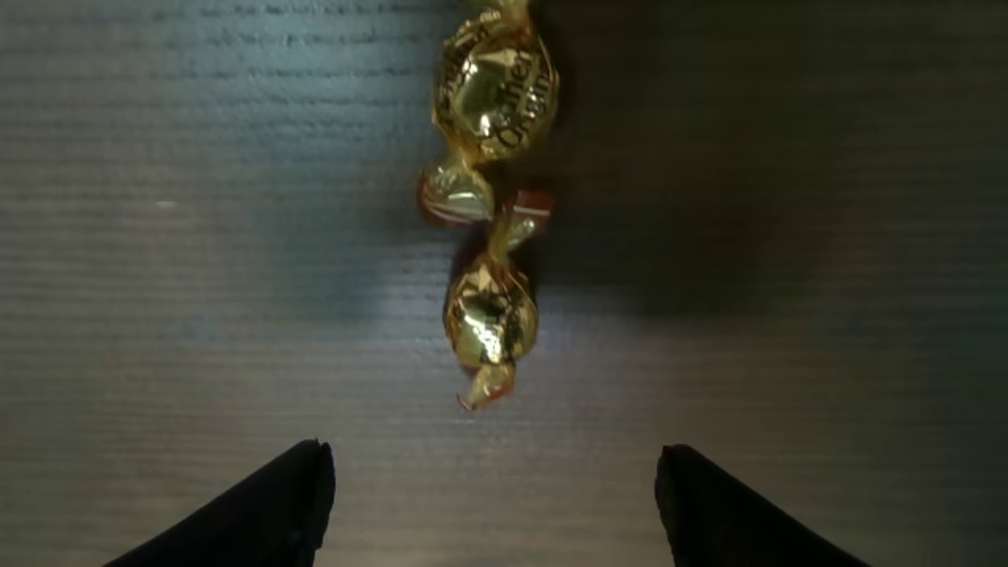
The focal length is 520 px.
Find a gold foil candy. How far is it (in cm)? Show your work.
Position in the image: (492, 315)
Opposite edges: (448, 295), (534, 305)
Size in pixels = sqrt((534 - 448)**2 + (305 - 295)**2) = 87 px
Actual size ~ 1.9 cm
Depth = focal length * actual size / size in pixels = 520 * 1.9 / 87 = 11.4 cm
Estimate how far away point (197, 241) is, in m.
0.12
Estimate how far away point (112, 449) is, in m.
0.15
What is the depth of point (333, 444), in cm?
14.7
